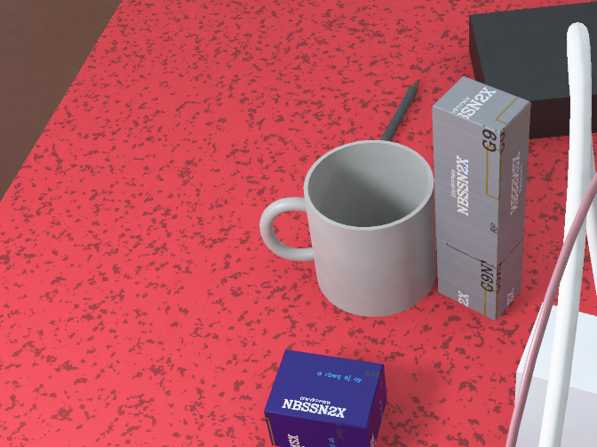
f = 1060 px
Q: What's farther from the viewpoint: the box at [480, 194] or the spot at [187, 50]?
A: the box at [480, 194]
B: the spot at [187, 50]
A: B
Q: What's farther from the viewpoint: the spot at [591, 380] or the mug at [366, 254]?
A: the spot at [591, 380]
B: the mug at [366, 254]
A: B
Q: What's farther from the viewpoint: the spot at [561, 55] or the spot at [280, 212]?
A: the spot at [280, 212]
B: the spot at [561, 55]
A: B
Q: Please compute the straight-line distance between the spot at [187, 50] and the mug at [366, 254].
A: 15.4 inches
B: 22.2 inches
A: A
Q: What's the distance from my viewpoint to the spot at [407, 193]?
A: 58.0 inches
B: 31.3 inches
C: 16.9 inches
A: B
